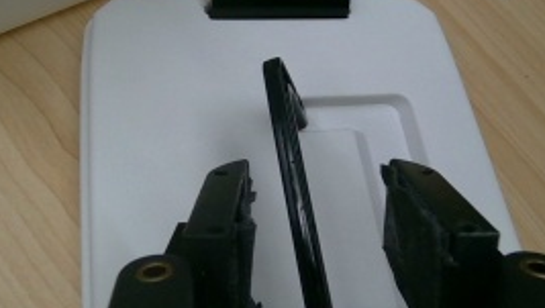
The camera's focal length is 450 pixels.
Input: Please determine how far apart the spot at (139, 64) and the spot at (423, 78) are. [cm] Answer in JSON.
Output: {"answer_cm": 13.6}
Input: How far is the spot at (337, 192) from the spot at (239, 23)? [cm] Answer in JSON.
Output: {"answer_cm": 9.3}
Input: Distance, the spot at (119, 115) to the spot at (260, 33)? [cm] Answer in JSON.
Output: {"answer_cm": 7.6}
